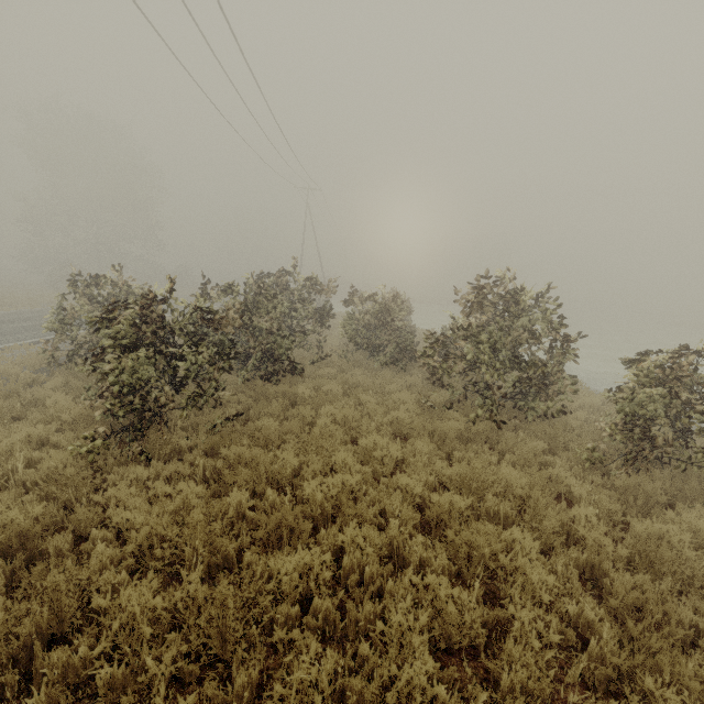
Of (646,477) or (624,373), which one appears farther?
(624,373)

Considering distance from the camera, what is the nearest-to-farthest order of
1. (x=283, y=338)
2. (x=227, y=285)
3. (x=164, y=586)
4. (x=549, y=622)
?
(x=549, y=622) → (x=164, y=586) → (x=227, y=285) → (x=283, y=338)

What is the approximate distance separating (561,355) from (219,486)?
7.36 meters

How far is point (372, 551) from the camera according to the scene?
14.8 ft

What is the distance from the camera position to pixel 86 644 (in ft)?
10.2

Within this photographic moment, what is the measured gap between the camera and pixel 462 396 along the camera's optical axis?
10055mm

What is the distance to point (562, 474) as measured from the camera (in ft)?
20.6

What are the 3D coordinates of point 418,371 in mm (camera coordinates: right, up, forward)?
(2467, -714, 13047)

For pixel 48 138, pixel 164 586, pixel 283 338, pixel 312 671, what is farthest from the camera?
pixel 48 138

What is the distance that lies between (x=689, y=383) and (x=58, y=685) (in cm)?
943

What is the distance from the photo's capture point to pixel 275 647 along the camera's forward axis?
3.42 meters

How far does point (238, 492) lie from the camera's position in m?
4.96

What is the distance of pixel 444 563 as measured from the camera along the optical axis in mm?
4277

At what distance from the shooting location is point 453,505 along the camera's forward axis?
5.10m

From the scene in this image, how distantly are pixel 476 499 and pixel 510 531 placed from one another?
3.25ft

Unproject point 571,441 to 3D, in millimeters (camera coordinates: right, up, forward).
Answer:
(4771, -1949, 7652)

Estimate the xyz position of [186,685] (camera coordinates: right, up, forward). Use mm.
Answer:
(-1438, -2899, 3057)

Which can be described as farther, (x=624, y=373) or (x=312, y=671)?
(x=624, y=373)

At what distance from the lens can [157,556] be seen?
4207mm

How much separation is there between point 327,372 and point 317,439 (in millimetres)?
5115

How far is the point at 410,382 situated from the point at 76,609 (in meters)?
8.99
